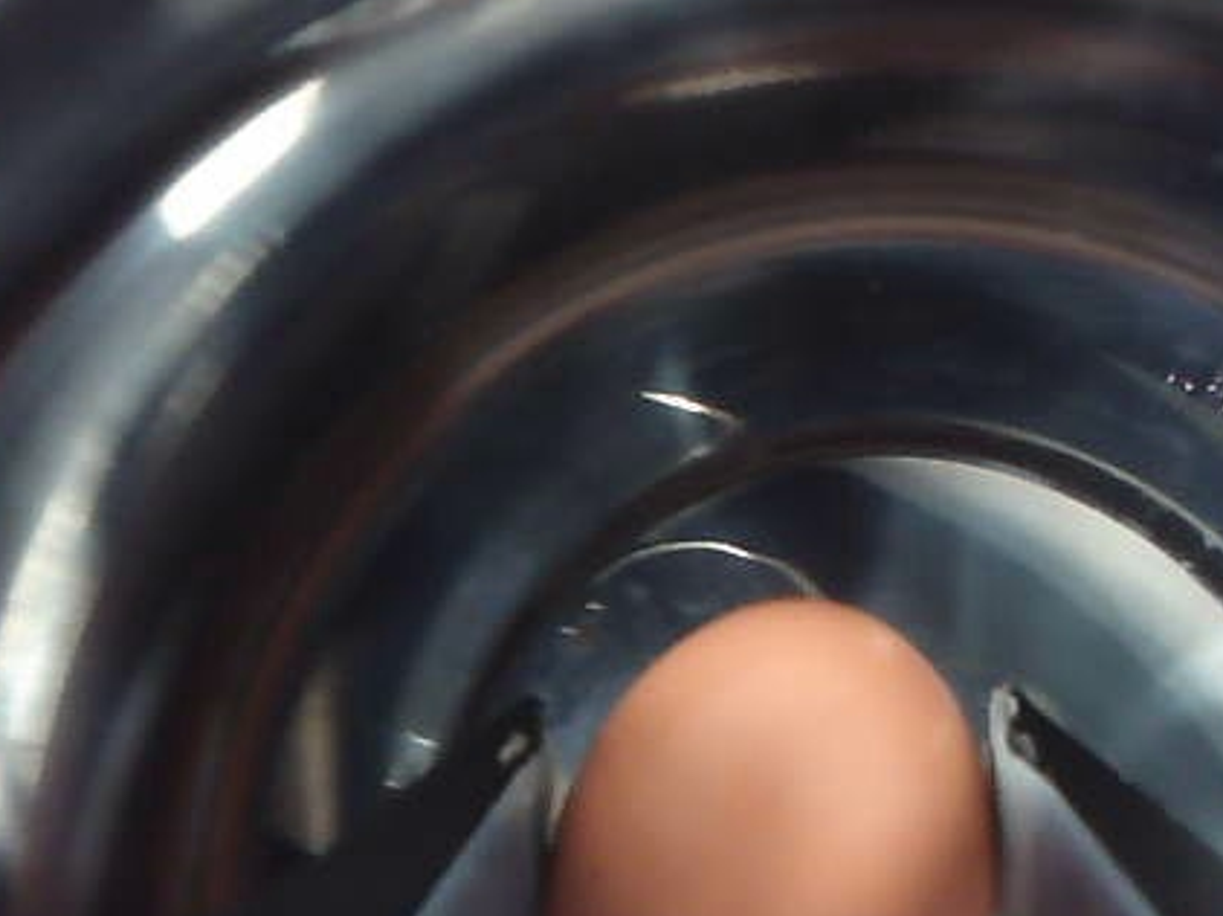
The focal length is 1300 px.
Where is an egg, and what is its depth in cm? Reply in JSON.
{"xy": [778, 862], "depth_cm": 10.8}
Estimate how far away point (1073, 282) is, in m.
0.183
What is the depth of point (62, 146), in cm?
13.7
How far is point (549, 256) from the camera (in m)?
0.173
